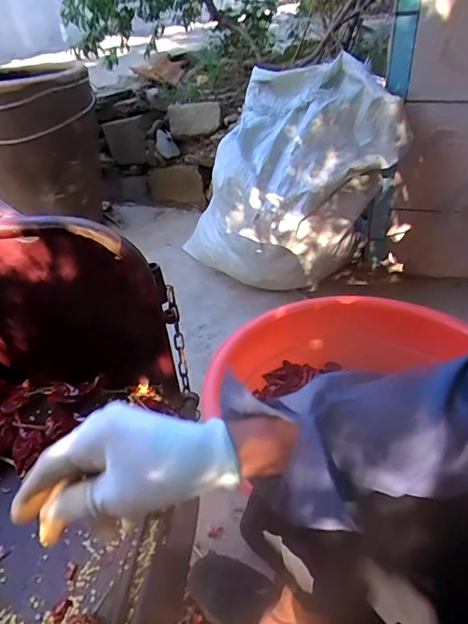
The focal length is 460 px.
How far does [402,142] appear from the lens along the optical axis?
1151 mm

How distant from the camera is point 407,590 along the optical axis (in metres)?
0.363

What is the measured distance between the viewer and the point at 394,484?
0.327 meters

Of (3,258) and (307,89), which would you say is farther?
(307,89)

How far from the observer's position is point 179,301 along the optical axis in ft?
4.375

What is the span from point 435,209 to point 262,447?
124.5 cm

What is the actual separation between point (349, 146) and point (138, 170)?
1130 mm

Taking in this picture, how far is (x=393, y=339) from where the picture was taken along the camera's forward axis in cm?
101.9

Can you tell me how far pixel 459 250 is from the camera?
1.343 metres

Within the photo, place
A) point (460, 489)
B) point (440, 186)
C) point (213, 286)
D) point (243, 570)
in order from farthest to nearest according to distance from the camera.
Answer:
point (213, 286)
point (440, 186)
point (243, 570)
point (460, 489)

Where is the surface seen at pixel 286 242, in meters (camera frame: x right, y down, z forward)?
(0.140, -0.184, 1.217)

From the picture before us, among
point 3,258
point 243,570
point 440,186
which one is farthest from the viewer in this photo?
point 440,186

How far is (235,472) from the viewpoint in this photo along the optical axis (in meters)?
0.306

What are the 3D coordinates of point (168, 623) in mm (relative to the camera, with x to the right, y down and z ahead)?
(-99, 470, 697)

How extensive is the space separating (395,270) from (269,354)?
0.658 meters

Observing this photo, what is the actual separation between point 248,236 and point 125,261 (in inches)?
34.55

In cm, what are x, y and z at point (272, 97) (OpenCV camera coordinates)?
(10.6, -59.4, 126.4)

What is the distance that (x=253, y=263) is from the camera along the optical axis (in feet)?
4.419

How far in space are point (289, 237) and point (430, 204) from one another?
18.32 inches

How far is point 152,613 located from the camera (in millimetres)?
699

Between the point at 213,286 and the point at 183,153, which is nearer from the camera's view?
the point at 213,286

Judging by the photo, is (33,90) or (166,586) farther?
(33,90)

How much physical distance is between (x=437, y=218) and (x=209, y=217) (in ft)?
2.276
